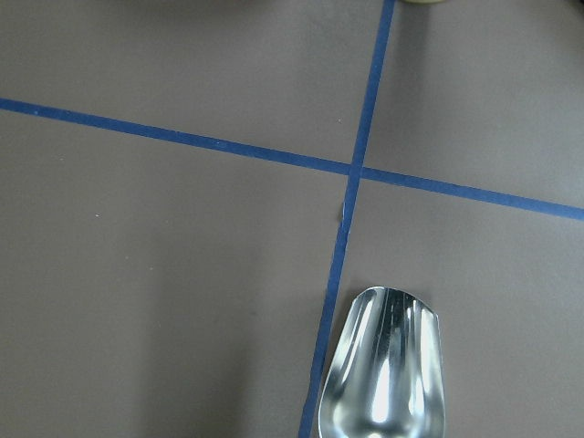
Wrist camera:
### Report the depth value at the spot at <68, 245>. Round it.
About 37 cm

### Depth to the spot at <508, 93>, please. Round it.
About 37 cm

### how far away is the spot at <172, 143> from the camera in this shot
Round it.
About 37 cm

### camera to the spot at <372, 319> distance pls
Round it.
About 35 cm

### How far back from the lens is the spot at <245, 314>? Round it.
About 37 cm

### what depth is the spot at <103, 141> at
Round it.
About 37 cm

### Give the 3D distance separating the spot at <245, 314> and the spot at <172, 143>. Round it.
About 16 cm

